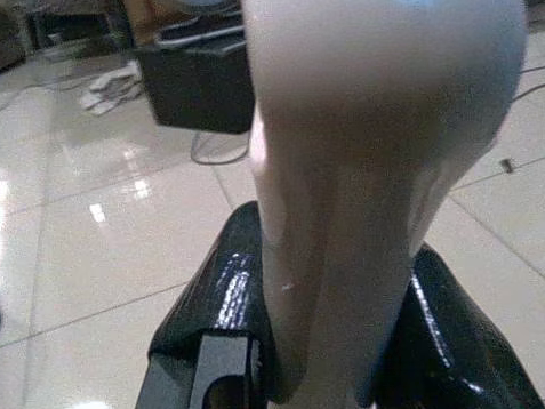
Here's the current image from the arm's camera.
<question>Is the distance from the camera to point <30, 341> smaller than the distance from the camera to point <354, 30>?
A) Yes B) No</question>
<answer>B)</answer>
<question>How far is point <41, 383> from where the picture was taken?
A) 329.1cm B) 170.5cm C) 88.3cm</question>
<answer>C)</answer>
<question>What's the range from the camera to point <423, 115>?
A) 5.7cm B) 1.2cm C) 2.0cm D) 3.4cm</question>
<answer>A)</answer>
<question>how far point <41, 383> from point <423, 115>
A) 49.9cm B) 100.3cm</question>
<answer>B)</answer>
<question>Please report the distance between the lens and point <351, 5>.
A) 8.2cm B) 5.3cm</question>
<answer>B)</answer>
